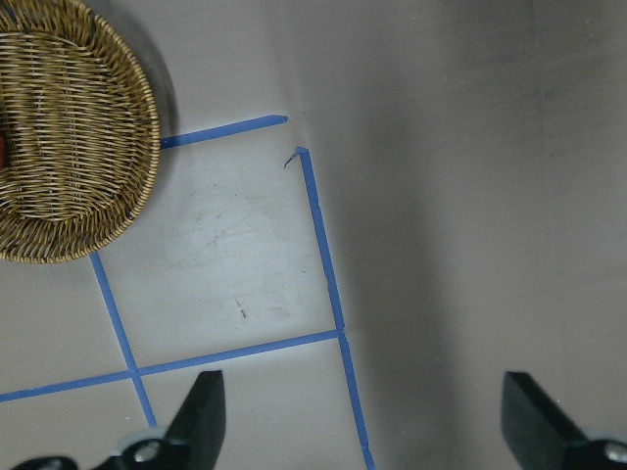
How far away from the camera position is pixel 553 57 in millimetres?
433

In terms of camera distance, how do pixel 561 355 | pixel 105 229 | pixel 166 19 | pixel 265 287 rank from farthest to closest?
pixel 561 355 > pixel 265 287 > pixel 105 229 > pixel 166 19

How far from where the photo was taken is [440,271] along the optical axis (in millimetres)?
492

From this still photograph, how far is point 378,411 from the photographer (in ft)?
1.76

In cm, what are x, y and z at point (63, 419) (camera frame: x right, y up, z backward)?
(-30.3, -21.7, -53.3)

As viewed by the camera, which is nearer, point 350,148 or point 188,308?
point 350,148

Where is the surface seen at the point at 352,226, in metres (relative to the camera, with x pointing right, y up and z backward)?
(0.031, 0.008, -0.476)

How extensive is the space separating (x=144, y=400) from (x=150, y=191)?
25.9cm

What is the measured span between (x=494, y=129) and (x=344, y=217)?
0.564ft

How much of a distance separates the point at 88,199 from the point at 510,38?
43.7 cm

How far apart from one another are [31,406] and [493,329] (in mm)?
537

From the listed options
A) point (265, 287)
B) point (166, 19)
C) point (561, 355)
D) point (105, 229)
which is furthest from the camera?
point (561, 355)

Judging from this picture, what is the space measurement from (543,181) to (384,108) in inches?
7.12

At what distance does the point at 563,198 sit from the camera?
1.553 ft

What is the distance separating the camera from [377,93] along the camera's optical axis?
0.44 meters

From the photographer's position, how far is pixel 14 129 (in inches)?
17.16

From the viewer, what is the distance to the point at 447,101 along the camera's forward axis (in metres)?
0.44

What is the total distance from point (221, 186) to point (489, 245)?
28.6cm

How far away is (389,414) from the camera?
53.9 cm

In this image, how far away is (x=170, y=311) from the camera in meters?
0.50

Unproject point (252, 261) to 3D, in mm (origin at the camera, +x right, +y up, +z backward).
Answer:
(-74, -29, -484)

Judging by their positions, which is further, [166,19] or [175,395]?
[175,395]

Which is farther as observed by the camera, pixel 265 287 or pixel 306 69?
pixel 265 287
